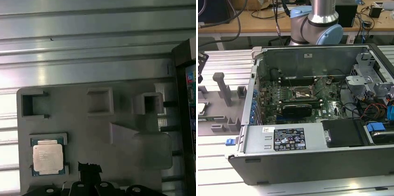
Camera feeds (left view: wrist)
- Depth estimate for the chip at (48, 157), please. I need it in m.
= 0.260
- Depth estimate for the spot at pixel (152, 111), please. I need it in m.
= 0.280
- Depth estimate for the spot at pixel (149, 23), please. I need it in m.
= 0.315
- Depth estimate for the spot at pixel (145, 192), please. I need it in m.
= 0.105
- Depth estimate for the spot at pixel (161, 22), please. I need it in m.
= 0.318
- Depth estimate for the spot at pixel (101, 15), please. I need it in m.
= 0.305
